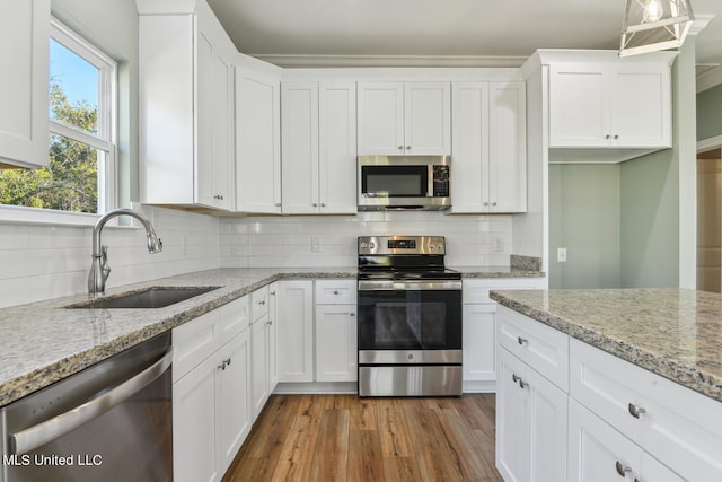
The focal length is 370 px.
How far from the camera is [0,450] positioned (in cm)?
60

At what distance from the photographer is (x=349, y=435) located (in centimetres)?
212

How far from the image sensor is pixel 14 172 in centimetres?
137

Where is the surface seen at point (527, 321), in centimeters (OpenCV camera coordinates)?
(60, 29, 133)

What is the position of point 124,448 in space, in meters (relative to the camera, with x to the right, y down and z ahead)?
(-0.58, 0.51, 0.91)

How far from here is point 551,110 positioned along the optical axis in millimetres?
2598

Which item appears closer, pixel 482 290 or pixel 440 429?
pixel 440 429

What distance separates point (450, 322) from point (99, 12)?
2.60m

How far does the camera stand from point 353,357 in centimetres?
265

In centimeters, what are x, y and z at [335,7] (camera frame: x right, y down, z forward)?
(-17, -152, 242)

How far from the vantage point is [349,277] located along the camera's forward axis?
104 inches

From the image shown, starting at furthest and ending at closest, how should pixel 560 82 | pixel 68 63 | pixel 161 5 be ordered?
pixel 560 82
pixel 161 5
pixel 68 63

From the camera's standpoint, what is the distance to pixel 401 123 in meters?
2.86

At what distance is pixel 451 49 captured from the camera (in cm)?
300

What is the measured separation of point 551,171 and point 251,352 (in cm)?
281

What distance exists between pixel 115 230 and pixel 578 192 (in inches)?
133

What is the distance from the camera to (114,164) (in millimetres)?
1917

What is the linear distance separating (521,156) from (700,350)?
2.35 m

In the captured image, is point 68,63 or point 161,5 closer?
point 68,63

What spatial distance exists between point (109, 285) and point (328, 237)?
1692 millimetres

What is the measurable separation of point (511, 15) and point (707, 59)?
71.6 inches

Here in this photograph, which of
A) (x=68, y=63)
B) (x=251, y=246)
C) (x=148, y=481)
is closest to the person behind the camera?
(x=148, y=481)

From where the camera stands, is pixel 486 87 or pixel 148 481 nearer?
pixel 148 481
